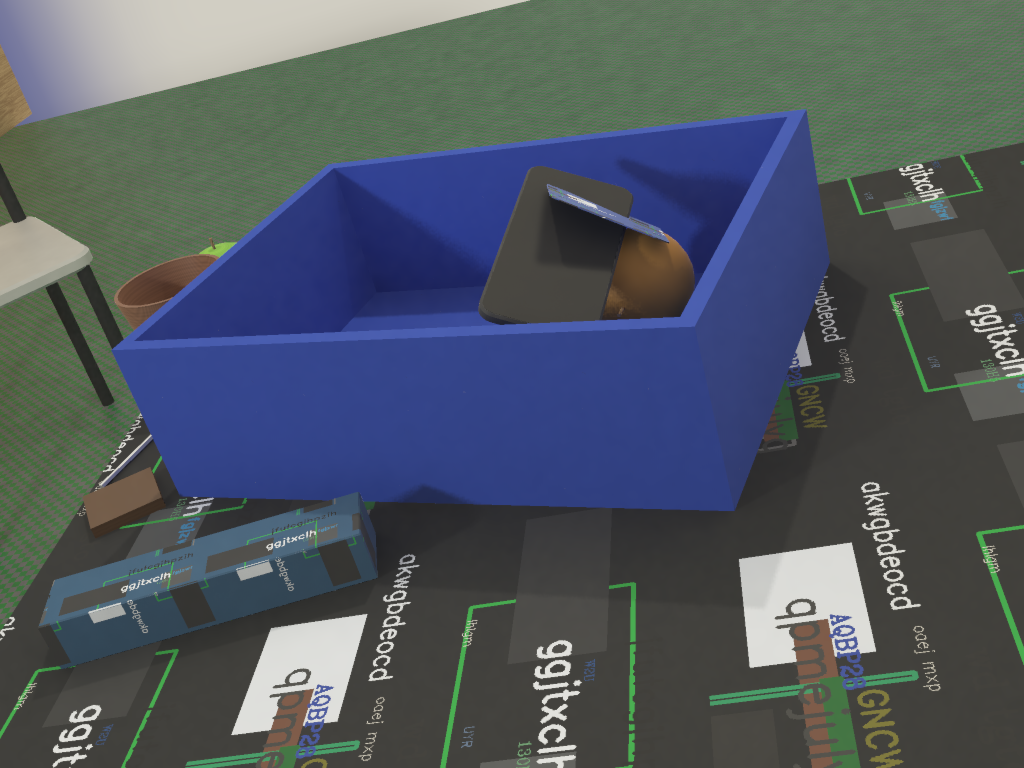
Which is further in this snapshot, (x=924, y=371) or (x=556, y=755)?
(x=924, y=371)

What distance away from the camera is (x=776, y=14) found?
4.161 metres

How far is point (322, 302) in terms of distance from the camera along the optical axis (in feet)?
3.397

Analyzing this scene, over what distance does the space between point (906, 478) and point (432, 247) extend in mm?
485

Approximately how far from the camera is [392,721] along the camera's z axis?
0.642m

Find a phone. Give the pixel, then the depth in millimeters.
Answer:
(556,253), 847 millimeters

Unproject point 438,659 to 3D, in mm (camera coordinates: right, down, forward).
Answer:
(-39, 145, 674)

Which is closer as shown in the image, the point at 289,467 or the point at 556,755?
the point at 556,755

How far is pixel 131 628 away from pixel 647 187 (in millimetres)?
482

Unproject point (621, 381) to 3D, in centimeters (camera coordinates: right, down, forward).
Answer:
(6.0, -0.1, 69.7)

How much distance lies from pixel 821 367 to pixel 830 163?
230.6 cm

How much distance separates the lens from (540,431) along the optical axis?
29.07 inches

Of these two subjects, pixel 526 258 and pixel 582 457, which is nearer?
pixel 582 457

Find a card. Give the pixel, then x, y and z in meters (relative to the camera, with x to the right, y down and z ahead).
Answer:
(606,213), at (0.064, -0.115, 0.863)

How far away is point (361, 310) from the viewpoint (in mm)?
1084

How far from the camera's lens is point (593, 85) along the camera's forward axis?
401.4 cm

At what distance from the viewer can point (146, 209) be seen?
4.116 m

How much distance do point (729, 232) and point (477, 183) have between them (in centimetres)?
31.2

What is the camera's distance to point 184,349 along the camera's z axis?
812 millimetres
